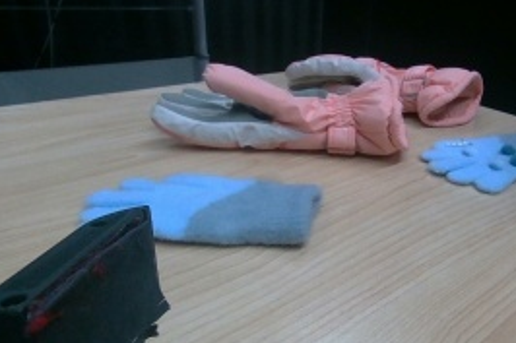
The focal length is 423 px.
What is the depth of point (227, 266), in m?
0.213
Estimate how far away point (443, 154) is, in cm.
35.0
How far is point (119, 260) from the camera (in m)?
0.075
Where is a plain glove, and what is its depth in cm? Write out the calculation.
Pixel: (206, 210)
Edges: (86, 202), (315, 216)
Size in pixels = sqrt((315 - 86)^2 + (216 - 202)^2) = 229 px
Actual size: about 13.6 cm
Depth = focal length * actual size / size in pixels = 423 * 13.6 / 229 = 25.1 cm
